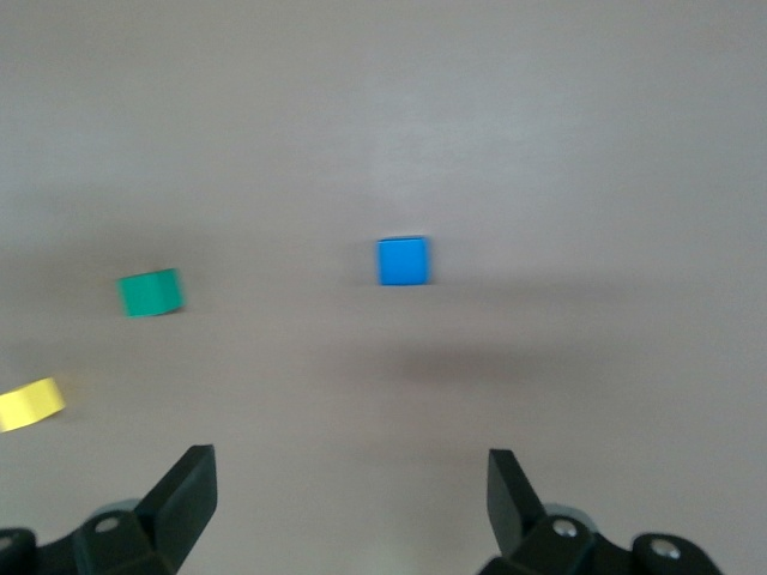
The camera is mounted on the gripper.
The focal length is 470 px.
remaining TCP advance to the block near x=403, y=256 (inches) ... 13.2
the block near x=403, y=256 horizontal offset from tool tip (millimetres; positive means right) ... +32
